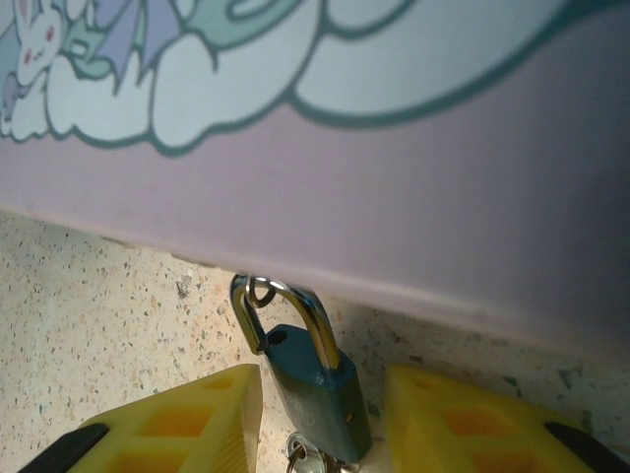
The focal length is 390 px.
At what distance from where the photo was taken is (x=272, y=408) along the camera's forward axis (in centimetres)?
11.4

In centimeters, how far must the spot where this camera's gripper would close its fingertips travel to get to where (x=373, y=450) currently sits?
2.3

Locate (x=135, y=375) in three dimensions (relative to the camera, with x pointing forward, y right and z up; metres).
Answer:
(0.150, -0.071, -0.053)

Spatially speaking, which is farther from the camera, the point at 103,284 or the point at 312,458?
the point at 103,284

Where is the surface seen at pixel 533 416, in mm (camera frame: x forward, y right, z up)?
(65, 37, -30)

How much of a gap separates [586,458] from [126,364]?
154mm

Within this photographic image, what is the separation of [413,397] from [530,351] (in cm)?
2.9

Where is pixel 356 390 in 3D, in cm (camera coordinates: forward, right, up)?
(7.9, 0.8, -3.1)

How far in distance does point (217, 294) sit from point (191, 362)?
2.6 centimetres

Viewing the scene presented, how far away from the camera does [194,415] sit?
72mm

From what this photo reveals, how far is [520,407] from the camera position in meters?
0.068

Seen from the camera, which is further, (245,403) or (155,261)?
(155,261)

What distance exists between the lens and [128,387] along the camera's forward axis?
0.499 feet

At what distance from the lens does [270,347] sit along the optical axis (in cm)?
8.5

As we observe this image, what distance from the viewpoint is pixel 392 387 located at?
8.2cm

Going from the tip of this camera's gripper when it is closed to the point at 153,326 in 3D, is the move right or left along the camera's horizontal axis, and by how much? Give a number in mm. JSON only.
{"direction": "left", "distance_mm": 65}

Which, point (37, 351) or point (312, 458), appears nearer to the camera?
point (312, 458)

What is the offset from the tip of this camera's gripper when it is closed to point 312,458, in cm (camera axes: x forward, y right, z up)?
(1.1, -0.2, -2.5)

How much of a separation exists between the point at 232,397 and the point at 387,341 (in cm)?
4.2

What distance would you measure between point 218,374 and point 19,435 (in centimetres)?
18.4

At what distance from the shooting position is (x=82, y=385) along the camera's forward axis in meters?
0.170

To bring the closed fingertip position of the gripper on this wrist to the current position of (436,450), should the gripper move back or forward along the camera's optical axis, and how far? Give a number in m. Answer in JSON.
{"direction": "back", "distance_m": 0.037}

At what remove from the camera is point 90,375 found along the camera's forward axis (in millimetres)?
168

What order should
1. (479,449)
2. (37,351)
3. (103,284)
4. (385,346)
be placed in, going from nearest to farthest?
(479,449) < (385,346) < (103,284) < (37,351)

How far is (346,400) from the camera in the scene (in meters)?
0.077

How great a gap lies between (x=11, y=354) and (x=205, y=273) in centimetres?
15.9

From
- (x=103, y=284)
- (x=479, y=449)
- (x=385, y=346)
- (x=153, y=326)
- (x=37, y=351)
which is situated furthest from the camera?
(x=37, y=351)
